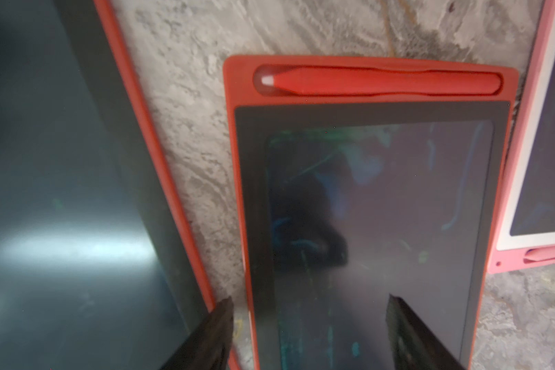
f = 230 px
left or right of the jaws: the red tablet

right

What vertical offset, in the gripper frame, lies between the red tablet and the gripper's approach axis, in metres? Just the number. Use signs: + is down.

-0.027

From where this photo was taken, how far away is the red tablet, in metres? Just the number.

0.109

